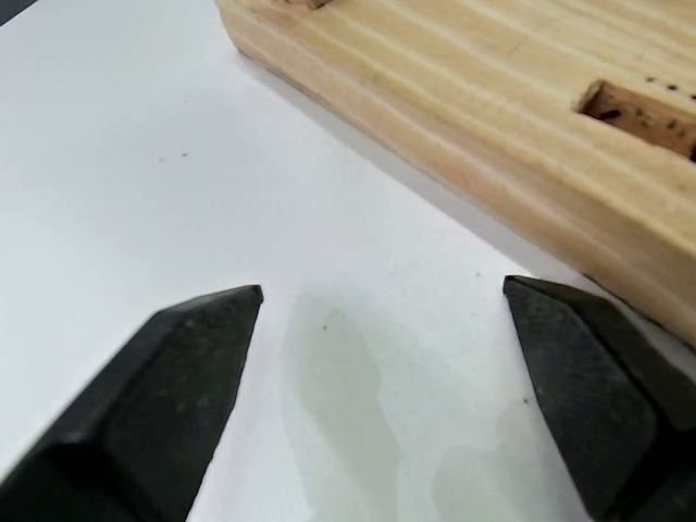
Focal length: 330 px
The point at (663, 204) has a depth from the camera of 0.073 metres.
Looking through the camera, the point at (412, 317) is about 0.104 metres away.
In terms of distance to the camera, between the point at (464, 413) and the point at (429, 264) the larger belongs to the point at (429, 264).
